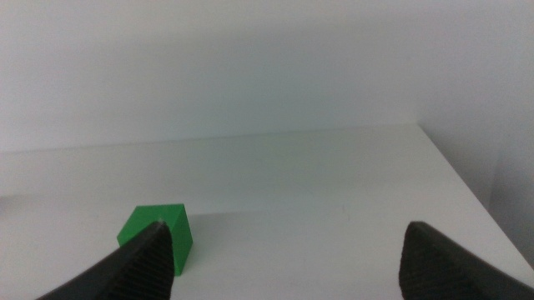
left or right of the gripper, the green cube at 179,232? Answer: left
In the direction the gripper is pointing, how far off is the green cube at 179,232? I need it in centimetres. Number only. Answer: 22.1
